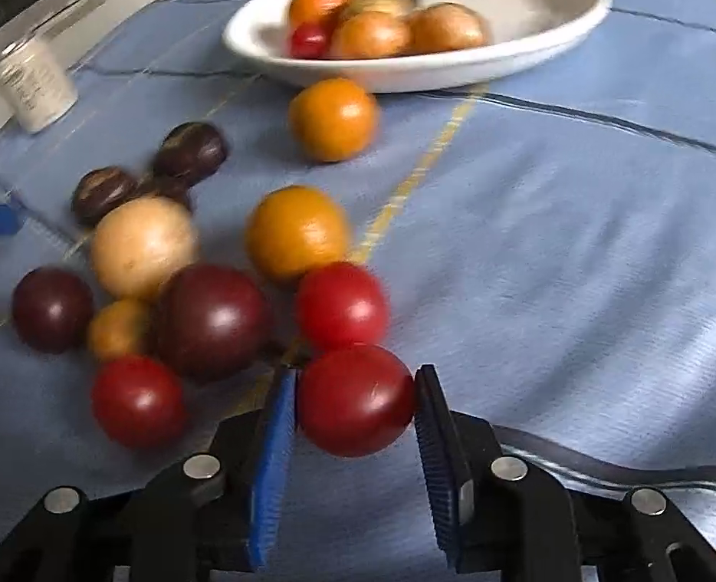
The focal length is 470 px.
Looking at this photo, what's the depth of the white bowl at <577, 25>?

7.5 inches

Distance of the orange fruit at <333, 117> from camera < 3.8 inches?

nope

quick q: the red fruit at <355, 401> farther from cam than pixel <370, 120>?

nope

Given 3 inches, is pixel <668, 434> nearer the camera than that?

nope

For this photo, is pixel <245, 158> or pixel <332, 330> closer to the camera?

pixel <332, 330>

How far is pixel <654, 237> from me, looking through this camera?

6.0 inches

